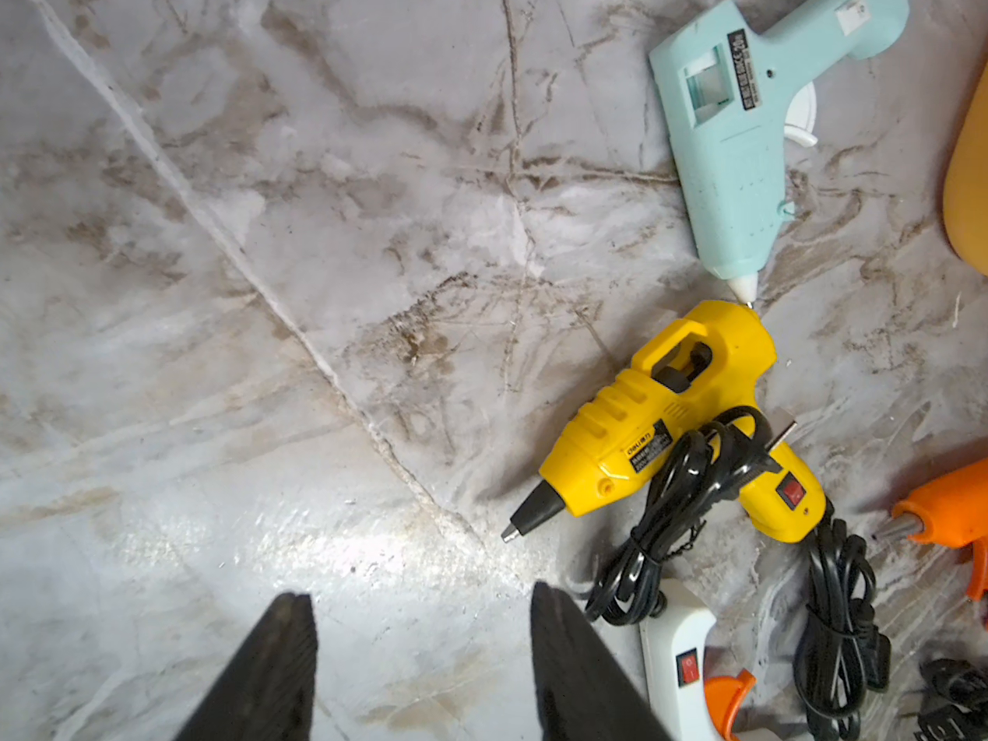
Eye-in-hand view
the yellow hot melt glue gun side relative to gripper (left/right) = Right
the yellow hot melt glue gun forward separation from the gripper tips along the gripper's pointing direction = 12.4 cm
